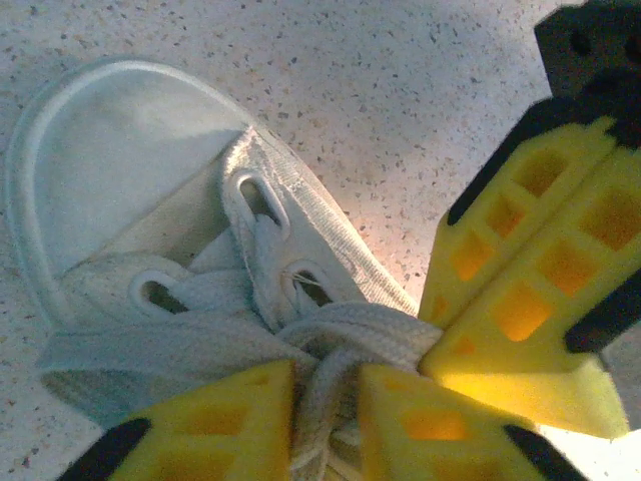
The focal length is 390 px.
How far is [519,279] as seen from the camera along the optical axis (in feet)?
0.254

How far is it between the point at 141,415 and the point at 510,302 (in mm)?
72

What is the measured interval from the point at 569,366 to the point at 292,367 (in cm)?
5.2

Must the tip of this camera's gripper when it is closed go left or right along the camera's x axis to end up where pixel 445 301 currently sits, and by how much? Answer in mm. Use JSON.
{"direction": "right", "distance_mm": 28}

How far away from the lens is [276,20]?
180 millimetres

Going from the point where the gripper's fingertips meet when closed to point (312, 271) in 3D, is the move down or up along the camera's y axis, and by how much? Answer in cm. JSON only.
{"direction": "up", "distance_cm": 2.6}

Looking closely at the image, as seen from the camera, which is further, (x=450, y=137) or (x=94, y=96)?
(x=450, y=137)

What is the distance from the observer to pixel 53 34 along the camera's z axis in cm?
14.9

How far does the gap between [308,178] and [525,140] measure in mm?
66

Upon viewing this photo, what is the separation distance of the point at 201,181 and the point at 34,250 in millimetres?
47

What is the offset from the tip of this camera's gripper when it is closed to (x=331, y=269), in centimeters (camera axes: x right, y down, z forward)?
(0.2, -2.6, 1.7)

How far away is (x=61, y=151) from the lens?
0.100 metres

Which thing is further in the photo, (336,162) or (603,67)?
(336,162)

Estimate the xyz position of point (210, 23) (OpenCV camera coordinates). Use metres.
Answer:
(-0.048, -0.095, 0.169)

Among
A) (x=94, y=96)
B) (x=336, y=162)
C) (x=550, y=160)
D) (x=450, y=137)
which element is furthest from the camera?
(x=450, y=137)

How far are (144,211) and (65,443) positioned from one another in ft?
0.306

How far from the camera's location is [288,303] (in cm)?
10.1

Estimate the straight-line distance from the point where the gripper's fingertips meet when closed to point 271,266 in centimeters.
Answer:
3.2

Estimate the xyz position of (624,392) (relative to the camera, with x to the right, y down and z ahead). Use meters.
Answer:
(0.053, 0.026, 0.067)

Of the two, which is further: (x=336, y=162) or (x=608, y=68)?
(x=336, y=162)

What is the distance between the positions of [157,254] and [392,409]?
0.239 ft

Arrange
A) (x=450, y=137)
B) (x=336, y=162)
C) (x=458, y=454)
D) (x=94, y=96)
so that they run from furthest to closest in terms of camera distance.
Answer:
1. (x=450, y=137)
2. (x=336, y=162)
3. (x=94, y=96)
4. (x=458, y=454)

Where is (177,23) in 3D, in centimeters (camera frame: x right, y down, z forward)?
(-6.1, -9.2, 16.5)

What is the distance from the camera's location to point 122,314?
0.339ft

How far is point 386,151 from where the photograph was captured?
0.623 feet

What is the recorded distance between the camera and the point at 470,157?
0.206 meters

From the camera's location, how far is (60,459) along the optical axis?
0.437 feet
